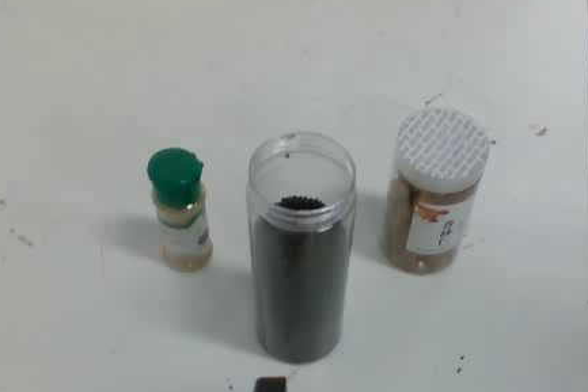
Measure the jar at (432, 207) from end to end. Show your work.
True size ≈ 12.7 cm
Opposite edges: (422, 272), (448, 109)
Size in the image = √((448 − 422)² + (272 − 109)²) = 165 px
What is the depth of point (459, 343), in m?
0.61
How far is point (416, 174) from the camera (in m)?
0.55
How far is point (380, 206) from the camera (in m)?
0.68
